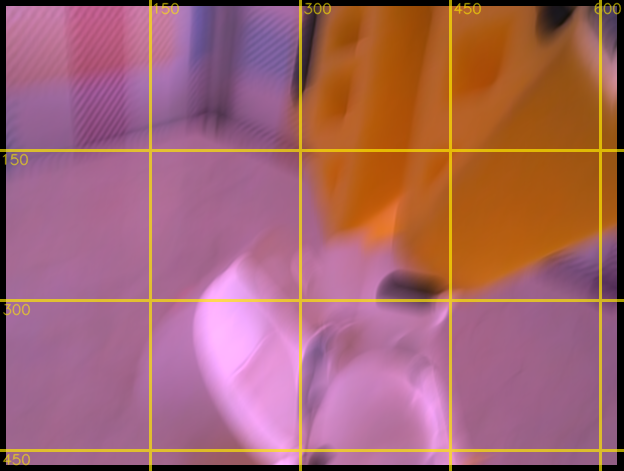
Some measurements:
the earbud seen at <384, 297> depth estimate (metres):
0.083
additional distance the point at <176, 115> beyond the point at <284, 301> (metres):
0.852
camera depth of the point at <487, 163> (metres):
0.070
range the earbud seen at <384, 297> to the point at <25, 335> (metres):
0.453
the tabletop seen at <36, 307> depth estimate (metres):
0.496
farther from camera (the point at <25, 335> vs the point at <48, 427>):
point at <25, 335>
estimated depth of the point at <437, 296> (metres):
0.084
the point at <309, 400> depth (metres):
0.070
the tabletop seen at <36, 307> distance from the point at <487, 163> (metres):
0.498
